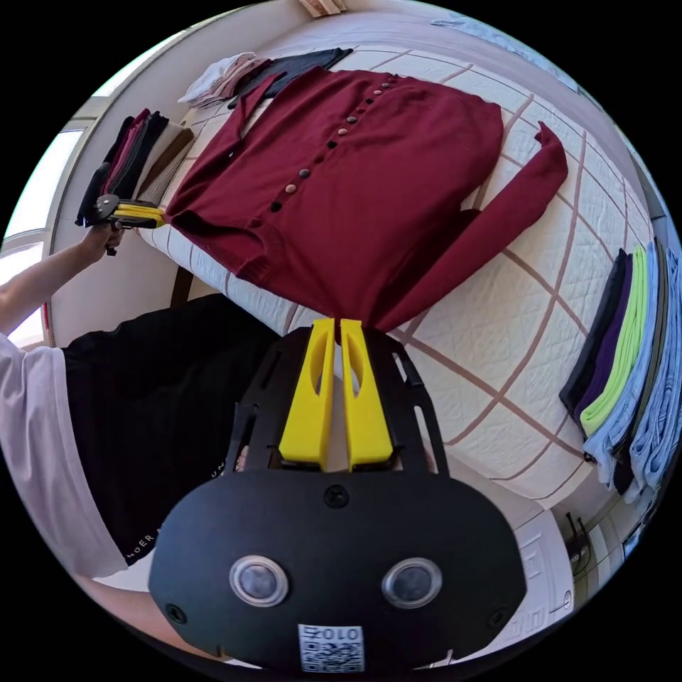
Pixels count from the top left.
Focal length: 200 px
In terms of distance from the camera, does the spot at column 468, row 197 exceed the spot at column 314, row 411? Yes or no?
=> yes
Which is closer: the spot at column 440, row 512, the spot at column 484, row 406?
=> the spot at column 440, row 512
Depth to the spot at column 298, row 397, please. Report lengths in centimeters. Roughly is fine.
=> 8 cm
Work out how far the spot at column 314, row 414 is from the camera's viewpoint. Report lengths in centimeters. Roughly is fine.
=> 7 cm
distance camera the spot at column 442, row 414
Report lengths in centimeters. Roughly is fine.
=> 26 cm
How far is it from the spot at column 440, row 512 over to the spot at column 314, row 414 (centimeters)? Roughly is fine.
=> 5 cm
